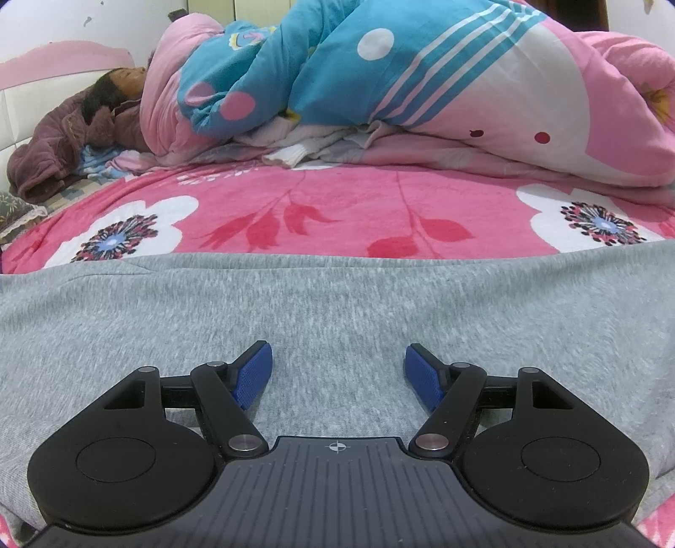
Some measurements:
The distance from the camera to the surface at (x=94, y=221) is 384 millimeters.
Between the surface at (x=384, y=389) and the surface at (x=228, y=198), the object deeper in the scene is the surface at (x=228, y=198).
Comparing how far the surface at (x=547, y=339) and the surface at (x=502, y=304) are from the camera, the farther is the surface at (x=502, y=304).
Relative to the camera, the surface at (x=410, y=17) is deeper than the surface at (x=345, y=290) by 134 millimeters.
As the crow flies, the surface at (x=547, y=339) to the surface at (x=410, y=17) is 440 millimeters.
